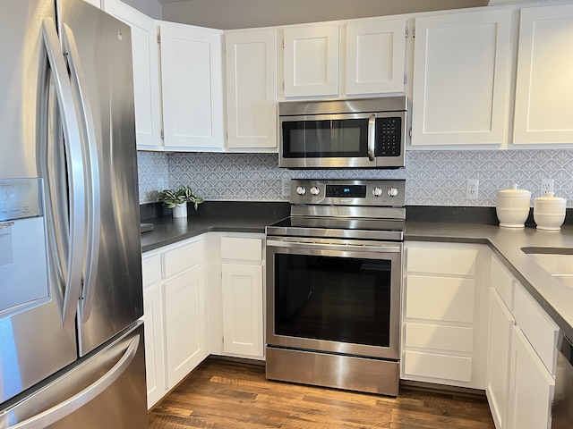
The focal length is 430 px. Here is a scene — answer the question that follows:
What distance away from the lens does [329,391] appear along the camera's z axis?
2428 mm

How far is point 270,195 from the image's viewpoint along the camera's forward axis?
3.04 m

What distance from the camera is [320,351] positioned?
2451mm

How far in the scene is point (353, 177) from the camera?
9.36ft

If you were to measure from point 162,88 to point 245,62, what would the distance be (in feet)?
1.75

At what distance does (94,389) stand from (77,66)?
0.96m

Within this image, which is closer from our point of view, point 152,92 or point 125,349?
point 125,349

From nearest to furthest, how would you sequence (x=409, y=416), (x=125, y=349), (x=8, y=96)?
(x=8, y=96)
(x=125, y=349)
(x=409, y=416)

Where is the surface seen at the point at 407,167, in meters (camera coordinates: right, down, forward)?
(0.78, -0.30, 2.78)

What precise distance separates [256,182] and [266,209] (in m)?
0.20

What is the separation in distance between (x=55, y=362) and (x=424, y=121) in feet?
6.88

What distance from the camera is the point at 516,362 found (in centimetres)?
157

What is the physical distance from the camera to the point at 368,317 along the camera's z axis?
2363 millimetres

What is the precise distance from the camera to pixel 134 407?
5.27ft

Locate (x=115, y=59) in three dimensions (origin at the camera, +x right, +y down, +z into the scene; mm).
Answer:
(-570, -519, 1440)

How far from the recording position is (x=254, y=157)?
9.98ft

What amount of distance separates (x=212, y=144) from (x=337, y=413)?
171 cm

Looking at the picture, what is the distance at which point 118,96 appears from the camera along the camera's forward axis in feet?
4.77

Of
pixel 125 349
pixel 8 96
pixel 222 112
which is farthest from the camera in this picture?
pixel 222 112

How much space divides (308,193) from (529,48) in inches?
57.7

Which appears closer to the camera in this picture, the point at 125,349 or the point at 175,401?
the point at 125,349

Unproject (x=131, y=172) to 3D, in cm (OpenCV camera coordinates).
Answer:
(-56, -15, 155)
